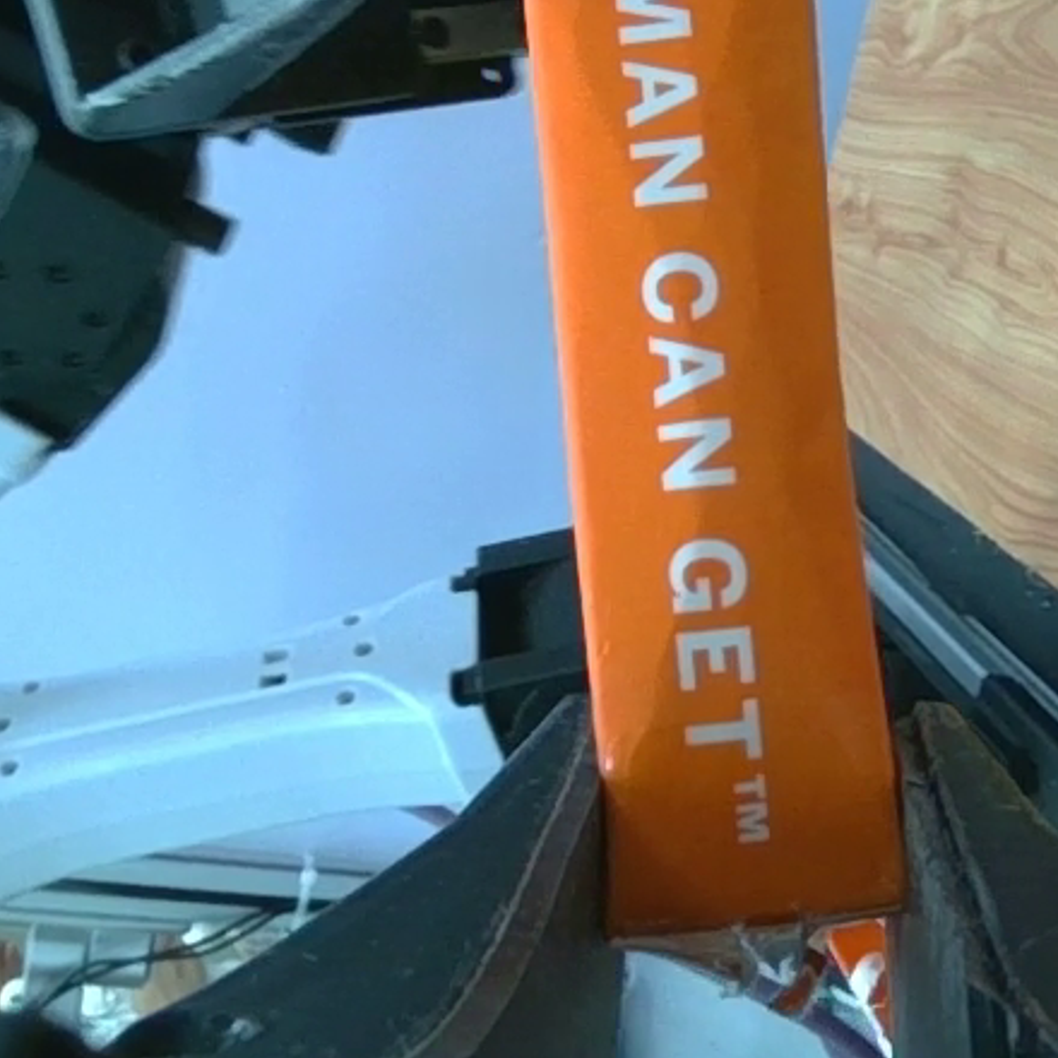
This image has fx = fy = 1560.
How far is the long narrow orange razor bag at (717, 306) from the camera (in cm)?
12.4
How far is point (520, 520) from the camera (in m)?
0.827
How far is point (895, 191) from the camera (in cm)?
64.5
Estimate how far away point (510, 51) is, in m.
0.283
